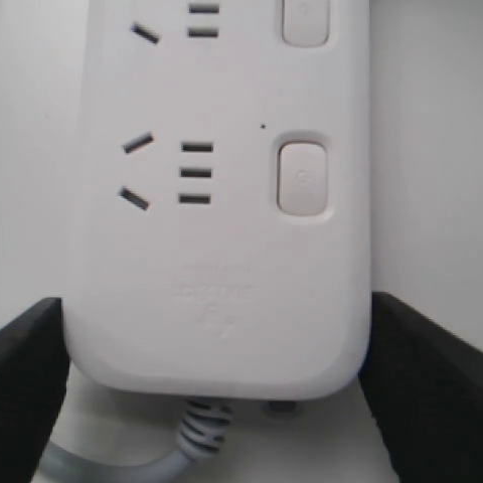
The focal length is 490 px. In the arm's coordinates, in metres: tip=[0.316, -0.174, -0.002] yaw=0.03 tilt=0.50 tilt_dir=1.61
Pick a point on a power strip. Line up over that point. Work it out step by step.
Power strip: pixel (218, 277)
Going straight down, the gripper lands at: (216, 351)
Gap right in the image ≈ 0.000 m
Gap up in the image ≈ 0.017 m
Image right, in the arm's axes = (cos(yaw), sin(yaw)) = (cos(0.03), sin(0.03)) = (1.000, 0.030)
Image up, in the arm's axes = (-sin(yaw), cos(yaw)) = (-0.030, 1.000)
Move = gap right · image right + gap up · image up = 0.000 · (1.000, 0.030) + 0.017 · (-0.030, 1.000) = (-0.001, 0.017) m
New position = tip + move = (0.316, -0.174) + (-0.001, 0.017) = (0.315, -0.157) m
Distance to move = √((-0.001)² + 0.017²) = 0.017 m
Lined up before moving (within 0.02 m)? 0.017 < 0.02, so yes
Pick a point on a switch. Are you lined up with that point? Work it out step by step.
Switch: pixel (302, 160)
Going straight down, the gripper lands at: (216, 351)
Gap right in the image ≈ 0.019 m
Gap up in the image ≈ 0.044 m
Image right, in the arm's axes = (cos(yaw), sin(yaw)) = (cos(0.03), sin(0.03)) = (1.000, 0.030)
Image up, in the arm's axes = (-sin(yaw), cos(yaw)) = (-0.030, 1.000)
Move = gap right · image right + gap up · image up = 0.019 · (1.000, 0.030) + 0.044 · (-0.030, 1.000) = (0.018, 0.045) m
New position = tip + move = (0.316, -0.174) + (0.018, 0.045) = (0.334, -0.129) m
Distance to move = √(0.018² + 0.045²) = 0.048 m
Lined up (within 0.02 m)? 0.048 ≥ 0.02, so no
